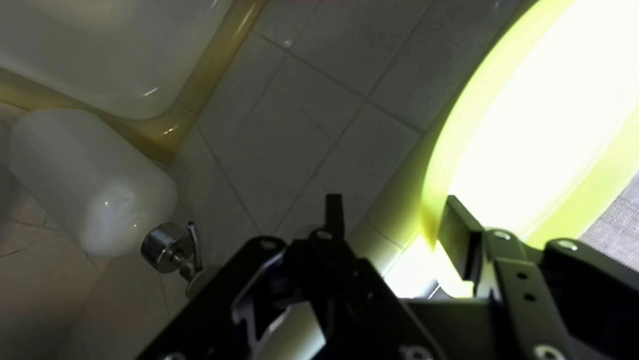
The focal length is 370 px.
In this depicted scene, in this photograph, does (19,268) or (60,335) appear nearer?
(19,268)

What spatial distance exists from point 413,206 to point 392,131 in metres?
0.04

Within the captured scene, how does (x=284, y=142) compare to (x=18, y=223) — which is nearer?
(x=284, y=142)

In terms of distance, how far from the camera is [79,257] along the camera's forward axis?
1.277ft

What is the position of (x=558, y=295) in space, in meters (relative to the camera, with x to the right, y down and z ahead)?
(0.074, 0.036, 0.116)

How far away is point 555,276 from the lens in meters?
0.12

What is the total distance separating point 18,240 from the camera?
350mm

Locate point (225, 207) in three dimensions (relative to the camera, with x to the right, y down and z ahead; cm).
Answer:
(-7.3, 2.0, 27.8)

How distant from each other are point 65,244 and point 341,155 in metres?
0.33

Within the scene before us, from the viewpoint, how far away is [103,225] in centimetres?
24.3

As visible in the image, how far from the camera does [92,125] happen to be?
0.29 m

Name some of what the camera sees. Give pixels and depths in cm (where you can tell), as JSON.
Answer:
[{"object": "yellow plate", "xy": [529, 120]}, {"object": "white dispenser", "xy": [93, 180], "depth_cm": 24.7}]

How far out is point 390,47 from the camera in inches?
8.36

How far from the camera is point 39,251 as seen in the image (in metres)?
0.36

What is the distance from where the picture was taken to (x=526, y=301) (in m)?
0.09

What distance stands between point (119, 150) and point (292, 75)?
143mm

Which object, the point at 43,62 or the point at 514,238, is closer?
the point at 514,238

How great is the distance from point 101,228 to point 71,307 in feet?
0.80
